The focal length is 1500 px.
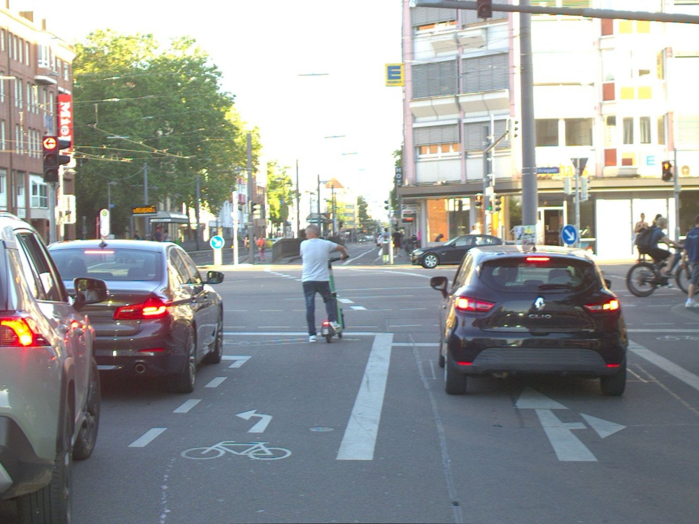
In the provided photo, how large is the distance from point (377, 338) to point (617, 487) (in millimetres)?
12767

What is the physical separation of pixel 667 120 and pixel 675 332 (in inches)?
1863

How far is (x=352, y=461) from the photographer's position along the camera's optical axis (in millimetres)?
10478

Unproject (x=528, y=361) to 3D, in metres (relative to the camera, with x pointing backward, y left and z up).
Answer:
(-13.83, -1.66, -0.92)

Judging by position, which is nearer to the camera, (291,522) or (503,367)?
(291,522)

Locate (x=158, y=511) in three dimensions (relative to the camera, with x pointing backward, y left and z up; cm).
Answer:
(-876, 112, -145)

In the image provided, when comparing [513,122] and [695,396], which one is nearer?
[695,396]

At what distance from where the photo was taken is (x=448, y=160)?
72616 mm

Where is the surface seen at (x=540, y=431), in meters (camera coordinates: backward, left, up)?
(-12.10, -1.54, -1.36)

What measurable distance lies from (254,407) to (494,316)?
2.38 meters

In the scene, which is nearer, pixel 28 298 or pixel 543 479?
pixel 28 298

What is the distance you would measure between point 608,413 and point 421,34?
201 ft

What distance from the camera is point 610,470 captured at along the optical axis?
397 inches

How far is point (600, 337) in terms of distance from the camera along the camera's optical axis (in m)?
13.8

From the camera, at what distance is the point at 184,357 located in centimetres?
1361

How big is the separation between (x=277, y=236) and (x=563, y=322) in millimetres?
53978

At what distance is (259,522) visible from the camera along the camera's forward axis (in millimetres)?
8361

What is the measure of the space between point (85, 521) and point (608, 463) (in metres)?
3.98

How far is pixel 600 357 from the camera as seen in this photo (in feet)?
45.0

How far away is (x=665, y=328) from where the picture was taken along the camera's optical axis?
24321mm

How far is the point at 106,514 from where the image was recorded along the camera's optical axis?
8519 mm

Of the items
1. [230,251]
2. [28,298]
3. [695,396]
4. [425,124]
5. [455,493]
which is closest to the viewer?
[28,298]

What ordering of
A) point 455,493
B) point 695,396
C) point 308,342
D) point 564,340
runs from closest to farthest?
point 455,493 < point 564,340 < point 695,396 < point 308,342
